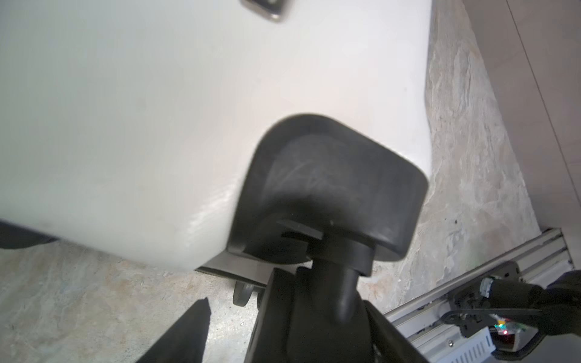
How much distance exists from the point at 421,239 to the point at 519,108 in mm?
489

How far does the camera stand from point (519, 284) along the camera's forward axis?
1.156 feet

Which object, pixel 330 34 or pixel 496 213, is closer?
pixel 330 34

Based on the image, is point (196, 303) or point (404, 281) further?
point (404, 281)

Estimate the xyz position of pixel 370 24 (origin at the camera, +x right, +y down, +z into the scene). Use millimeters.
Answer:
(32, -55, 72)

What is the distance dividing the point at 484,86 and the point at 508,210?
295mm

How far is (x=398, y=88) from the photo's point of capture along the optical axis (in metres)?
0.075

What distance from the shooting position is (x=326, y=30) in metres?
0.067

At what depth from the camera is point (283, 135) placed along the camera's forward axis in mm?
61

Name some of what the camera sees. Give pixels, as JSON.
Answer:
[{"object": "black wheel leg", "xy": [333, 273]}]

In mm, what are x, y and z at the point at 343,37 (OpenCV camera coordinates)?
(21, -48, 68)

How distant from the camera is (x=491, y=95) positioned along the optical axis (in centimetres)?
52.0

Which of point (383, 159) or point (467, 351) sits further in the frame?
point (467, 351)

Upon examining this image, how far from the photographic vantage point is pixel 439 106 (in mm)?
449

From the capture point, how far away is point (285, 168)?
60 mm

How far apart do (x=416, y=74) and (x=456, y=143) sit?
502 millimetres

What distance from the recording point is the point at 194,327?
7.4cm
